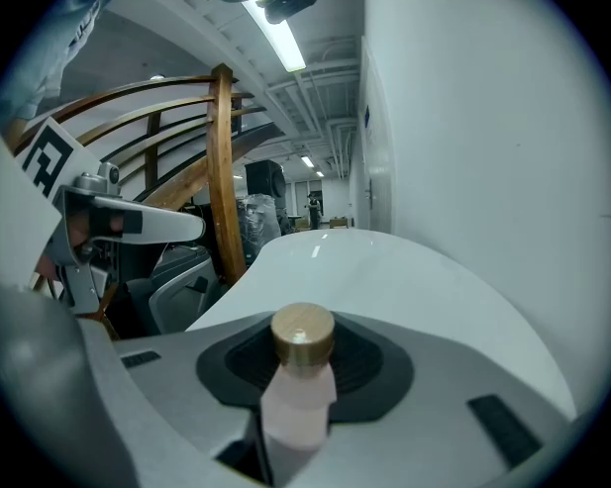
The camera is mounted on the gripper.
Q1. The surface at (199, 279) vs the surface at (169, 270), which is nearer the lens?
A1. The surface at (169, 270)

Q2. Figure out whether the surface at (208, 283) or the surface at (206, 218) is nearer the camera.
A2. The surface at (208, 283)

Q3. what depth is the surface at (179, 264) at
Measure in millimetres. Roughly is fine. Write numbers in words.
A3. Six hundred forty-eight millimetres

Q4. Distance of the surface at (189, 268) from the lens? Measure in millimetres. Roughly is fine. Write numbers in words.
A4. Six hundred ninety-four millimetres

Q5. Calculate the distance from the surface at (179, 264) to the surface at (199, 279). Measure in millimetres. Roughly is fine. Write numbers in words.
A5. One hundred forty-one millimetres

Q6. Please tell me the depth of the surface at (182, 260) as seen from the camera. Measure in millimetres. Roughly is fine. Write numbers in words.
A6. Six hundred sixty-two millimetres

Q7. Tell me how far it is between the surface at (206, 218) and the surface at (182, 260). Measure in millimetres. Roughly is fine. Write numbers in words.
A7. Seven hundred seventy-one millimetres

